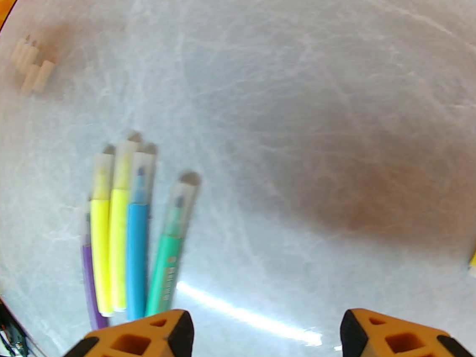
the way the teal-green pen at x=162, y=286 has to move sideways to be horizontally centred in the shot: right.
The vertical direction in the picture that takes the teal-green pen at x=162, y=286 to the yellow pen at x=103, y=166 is up.
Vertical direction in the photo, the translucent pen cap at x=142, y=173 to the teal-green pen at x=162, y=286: down.
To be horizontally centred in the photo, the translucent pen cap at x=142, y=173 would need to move right.
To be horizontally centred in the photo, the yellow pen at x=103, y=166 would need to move right.
